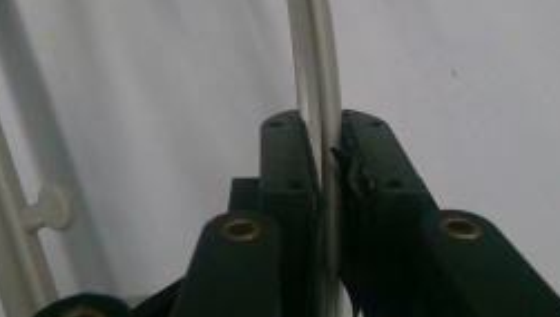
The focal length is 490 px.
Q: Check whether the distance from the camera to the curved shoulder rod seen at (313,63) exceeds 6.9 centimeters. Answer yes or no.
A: yes
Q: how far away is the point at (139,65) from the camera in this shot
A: 18.2 centimeters
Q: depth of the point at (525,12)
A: 29.1 centimeters
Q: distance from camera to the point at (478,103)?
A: 25.2 centimeters
